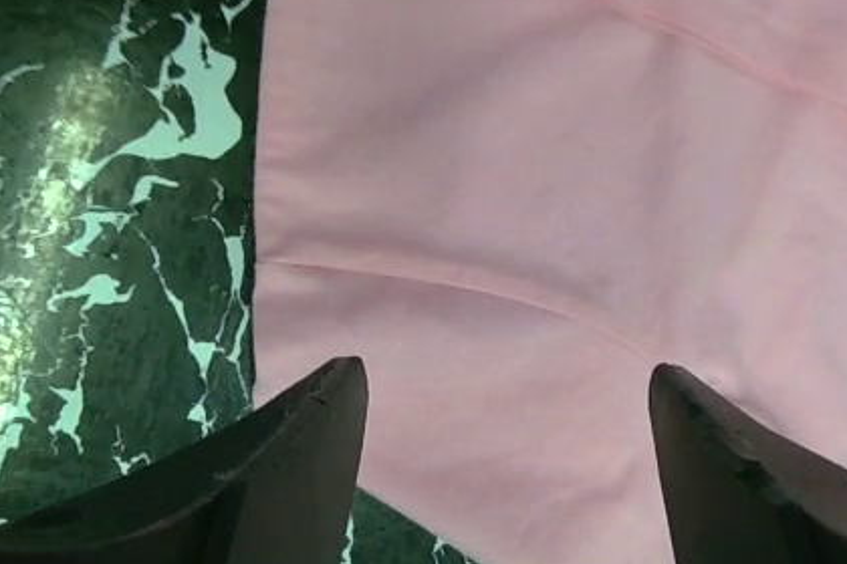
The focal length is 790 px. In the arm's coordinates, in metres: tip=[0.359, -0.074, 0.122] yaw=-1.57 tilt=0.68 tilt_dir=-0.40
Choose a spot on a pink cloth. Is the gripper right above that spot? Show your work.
Pink cloth: pixel (763, 91)
Where the gripper would land: (406, 263)
Error right in the image ≈ 0.124 m
Error up in the image ≈ 0.055 m
Image right, in the arm's axes = (cos(yaw), sin(yaw)) = (cos(-1.57), sin(-1.57)) = (0.001, -1.000)
Image up, in the arm's axes = (-sin(yaw), cos(yaw)) = (1.000, 0.001)
Move = error right × image right + error up × image up = 0.124 × (0.001, -1.000) + 0.055 × (1.000, 0.001) = (0.055, -0.124) m
Target = tip + move = (0.359, -0.074) + (0.055, -0.124) = (0.414, -0.198) m
Distance to move = √(0.055² + (-0.124)²) = 0.136 m
Lined up (within 0.02 m)? 0.136 ≥ 0.02, so no
